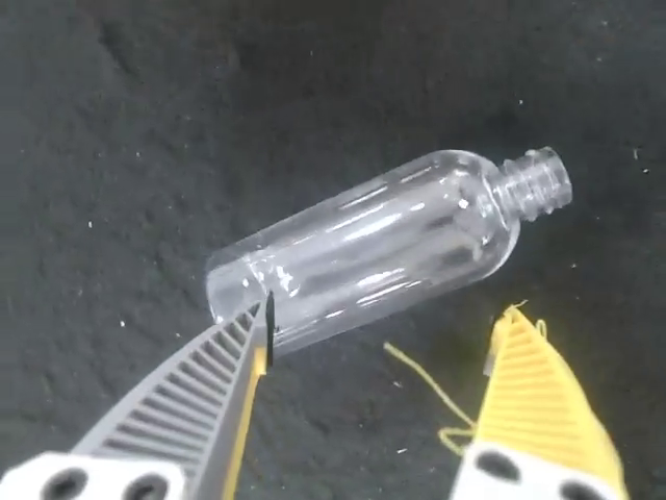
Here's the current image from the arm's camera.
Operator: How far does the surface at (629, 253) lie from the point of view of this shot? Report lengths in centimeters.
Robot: about 15.9 cm
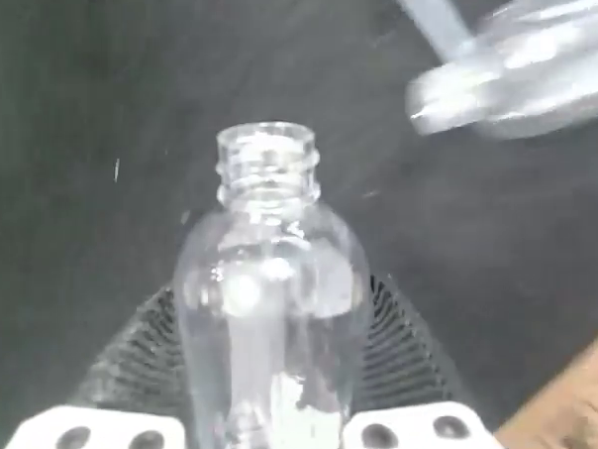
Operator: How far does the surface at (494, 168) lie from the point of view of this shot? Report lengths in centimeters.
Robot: about 17.1 cm
